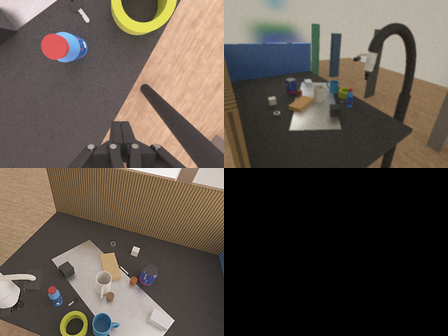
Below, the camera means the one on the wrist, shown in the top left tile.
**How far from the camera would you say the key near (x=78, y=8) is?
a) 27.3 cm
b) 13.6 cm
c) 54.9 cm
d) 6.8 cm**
a)

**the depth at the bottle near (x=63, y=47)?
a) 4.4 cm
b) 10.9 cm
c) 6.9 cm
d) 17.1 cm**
d)

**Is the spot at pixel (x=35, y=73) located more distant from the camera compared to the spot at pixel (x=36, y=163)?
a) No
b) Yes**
a)

